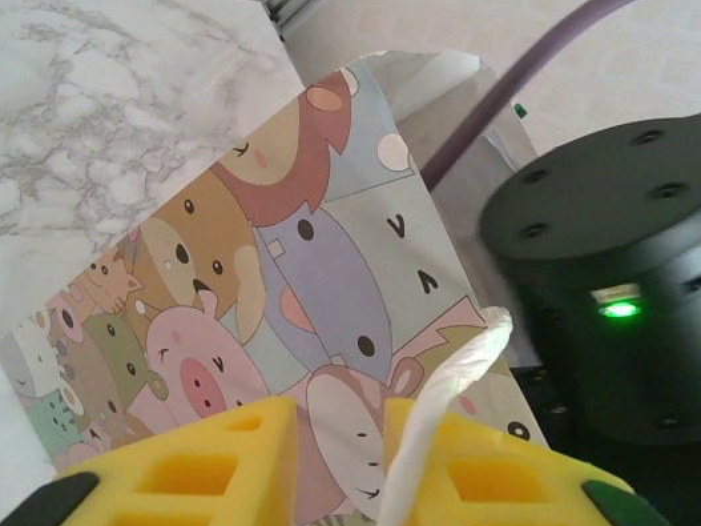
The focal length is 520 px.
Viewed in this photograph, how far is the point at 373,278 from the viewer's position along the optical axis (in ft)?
0.458

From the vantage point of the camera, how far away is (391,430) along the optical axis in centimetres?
8.6

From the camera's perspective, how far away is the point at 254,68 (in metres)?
0.565

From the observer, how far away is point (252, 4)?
60.8cm

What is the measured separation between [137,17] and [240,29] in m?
0.139

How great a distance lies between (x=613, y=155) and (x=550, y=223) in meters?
0.026

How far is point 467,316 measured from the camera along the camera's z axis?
0.129 meters

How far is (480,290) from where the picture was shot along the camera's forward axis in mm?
130

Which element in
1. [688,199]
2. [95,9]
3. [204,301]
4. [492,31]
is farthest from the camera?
[492,31]

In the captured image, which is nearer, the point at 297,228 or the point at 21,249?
the point at 297,228

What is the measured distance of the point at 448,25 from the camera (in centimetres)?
60.2

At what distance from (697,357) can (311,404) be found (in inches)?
4.08

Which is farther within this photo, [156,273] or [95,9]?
[95,9]

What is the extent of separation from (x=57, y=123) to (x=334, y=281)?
12.18 inches

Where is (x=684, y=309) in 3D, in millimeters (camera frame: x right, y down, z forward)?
(67, 9, 106)

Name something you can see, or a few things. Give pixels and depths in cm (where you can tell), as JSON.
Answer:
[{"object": "white twisted-paper handle", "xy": [452, 377]}, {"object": "cartoon-printed paper bag", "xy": [246, 277], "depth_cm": 16.3}]

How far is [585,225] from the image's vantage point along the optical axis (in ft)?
0.360

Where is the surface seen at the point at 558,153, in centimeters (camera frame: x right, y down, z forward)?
(5.5, -2.9, 14.0)
